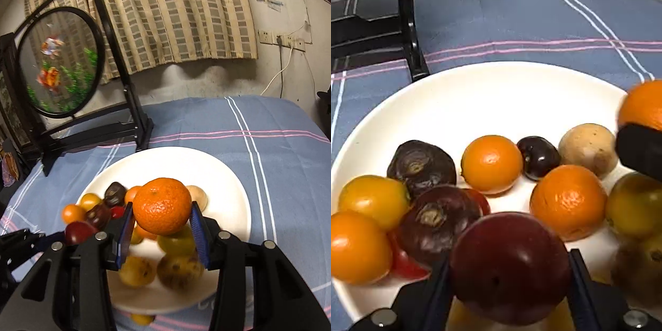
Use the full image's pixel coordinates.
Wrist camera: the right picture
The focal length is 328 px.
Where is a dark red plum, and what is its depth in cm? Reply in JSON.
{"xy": [508, 267], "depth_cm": 9.4}
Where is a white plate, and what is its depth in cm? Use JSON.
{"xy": [487, 91], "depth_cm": 26.2}
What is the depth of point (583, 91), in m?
0.27
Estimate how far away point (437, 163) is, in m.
0.20
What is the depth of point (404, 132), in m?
0.23
